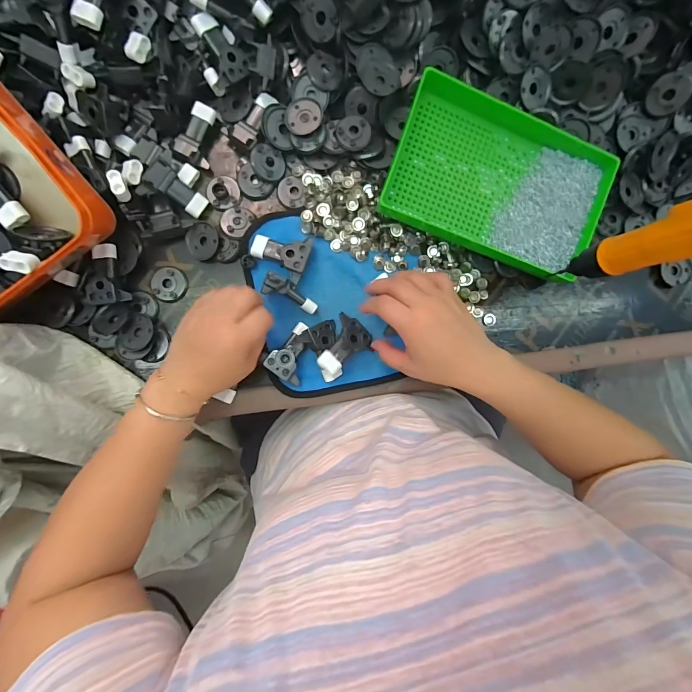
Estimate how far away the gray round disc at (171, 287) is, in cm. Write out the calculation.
Opposite edges: (149, 284), (188, 284)
True span ≈ 4.6 cm
Span in pixels = 188 - 149 = 39 px
Focal length ≈ 340 px
Depth = focal length · true span / span in pixels = 340 · 4.6 / 39 = 40.1 cm
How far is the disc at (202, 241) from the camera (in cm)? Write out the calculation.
Opposite edges: (202, 221), (202, 262)
True span ≈ 4.7 cm
Span in pixels = 262 - 221 = 41 px
Depth = focal length · true span / span in pixels = 340 · 4.7 / 41 = 39.0 cm
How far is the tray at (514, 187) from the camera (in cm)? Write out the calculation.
Opposite edges: (399, 140), (599, 220)
True span ≈ 24.9 cm
Span in pixels = √((599 - 399)² + (220 - 140)²) = 215 px
Depth = focal length · true span / span in pixels = 340 · 24.9 / 215 = 39.4 cm
